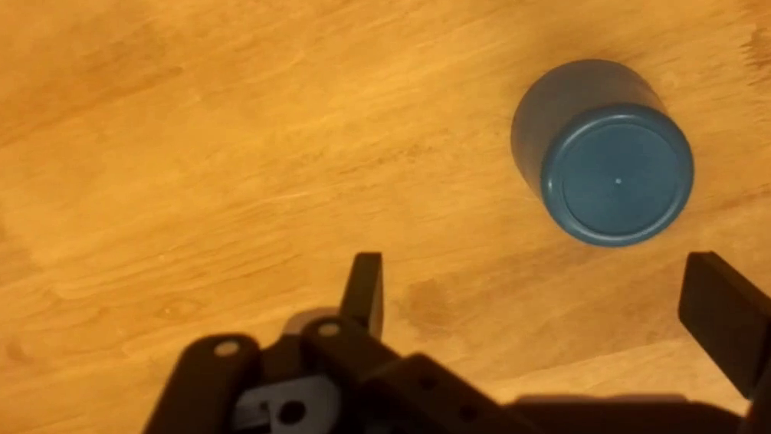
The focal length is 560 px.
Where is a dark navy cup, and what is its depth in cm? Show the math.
Location: (603, 156)
Opposite edges: (540, 197), (664, 109)
Size in pixels = √((664 - 540)² + (197 - 109)²) = 152 px
Actual size ≈ 5.5 cm
Depth = focal length × actual size / size in pixels = 560 × 5.5 / 152 = 20.3 cm
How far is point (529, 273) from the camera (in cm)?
31.6
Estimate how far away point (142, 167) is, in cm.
32.2
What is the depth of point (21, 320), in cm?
36.7
